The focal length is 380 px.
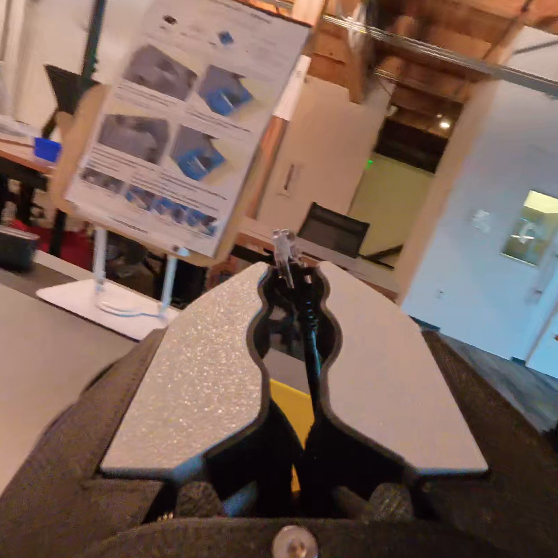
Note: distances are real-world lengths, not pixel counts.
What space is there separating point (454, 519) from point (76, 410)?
0.228 ft

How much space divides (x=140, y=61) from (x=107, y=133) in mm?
138

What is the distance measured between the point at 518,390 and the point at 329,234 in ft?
8.469

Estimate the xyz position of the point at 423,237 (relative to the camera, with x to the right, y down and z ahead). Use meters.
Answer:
(1.931, -0.525, 4.900)

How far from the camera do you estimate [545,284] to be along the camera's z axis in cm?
431.0

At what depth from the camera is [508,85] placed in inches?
163.21

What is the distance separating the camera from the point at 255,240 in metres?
1.861

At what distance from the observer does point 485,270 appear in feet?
14.578

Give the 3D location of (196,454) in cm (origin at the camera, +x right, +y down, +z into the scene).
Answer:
(-1.4, 3.1, 6.5)

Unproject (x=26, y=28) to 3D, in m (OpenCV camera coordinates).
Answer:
(-3.219, -3.205, 5.126)

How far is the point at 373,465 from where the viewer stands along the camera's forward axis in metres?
0.065

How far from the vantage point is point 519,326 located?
444.7 cm

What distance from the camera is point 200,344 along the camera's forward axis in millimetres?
90

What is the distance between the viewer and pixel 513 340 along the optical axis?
4.482m

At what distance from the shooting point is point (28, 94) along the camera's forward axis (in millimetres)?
5197

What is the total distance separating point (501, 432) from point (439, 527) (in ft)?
0.086
